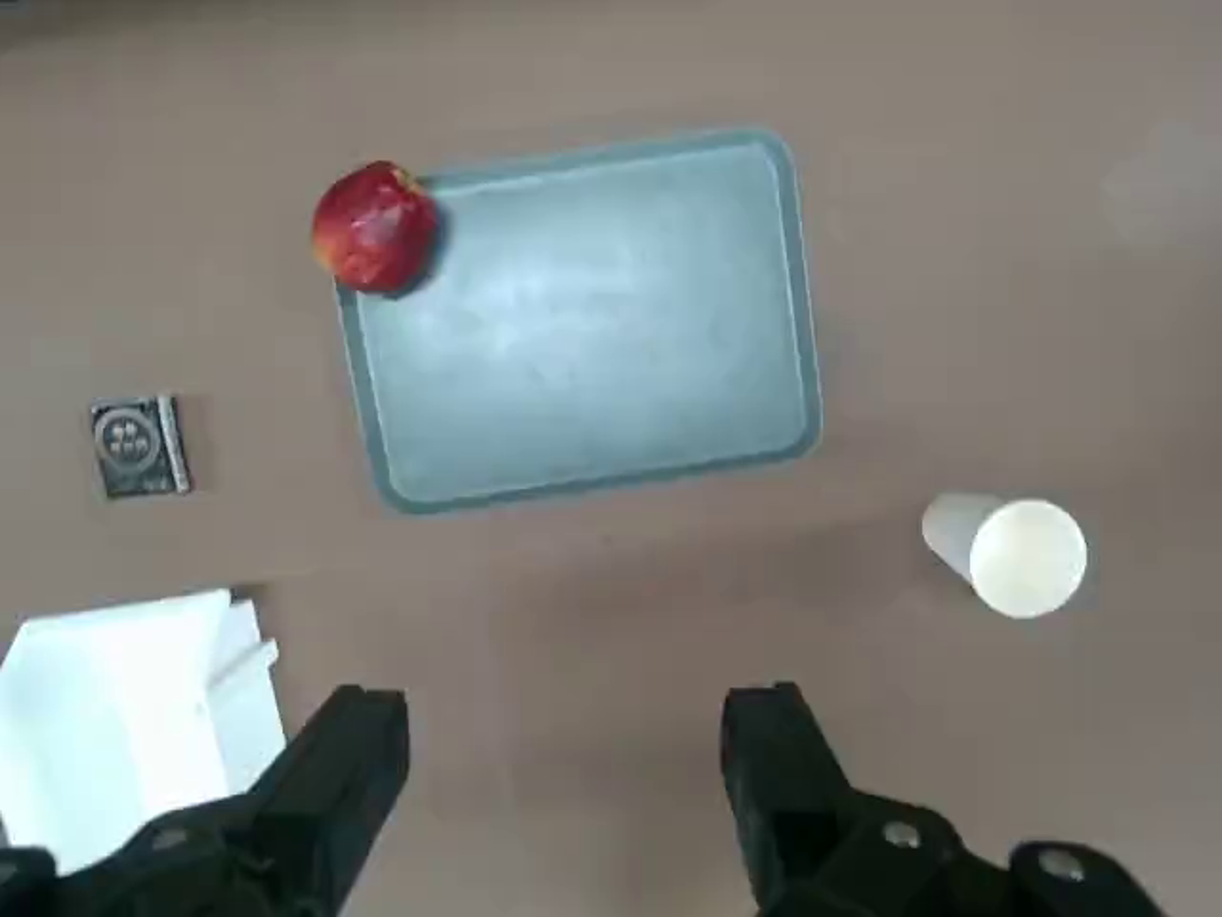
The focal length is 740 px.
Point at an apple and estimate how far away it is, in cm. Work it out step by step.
Location: (377, 228)
Edges: (332, 275), (421, 185)
Size in pixels = sqrt((421 - 332)^2 + (275 - 185)^2) = 127 px
Physical size: about 9.0 cm
Distance from the camera = focal length * physical size / size in pixels = 740 * 9.0 / 127 = 52.4 cm
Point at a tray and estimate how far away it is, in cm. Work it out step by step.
Location: (594, 316)
Edges: (347, 356), (808, 286)
Size in pixels = sqrt((808 - 347)^2 + (356 - 286)^2) = 466 px
Physical size: about 35.6 cm
Distance from the camera = focal length * physical size / size in pixels = 740 * 35.6 / 466 = 56.5 cm
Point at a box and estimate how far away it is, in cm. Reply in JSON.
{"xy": [125, 726], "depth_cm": 59.6}
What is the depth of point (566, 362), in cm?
56.7
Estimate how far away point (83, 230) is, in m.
0.553
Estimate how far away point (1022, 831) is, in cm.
62.4
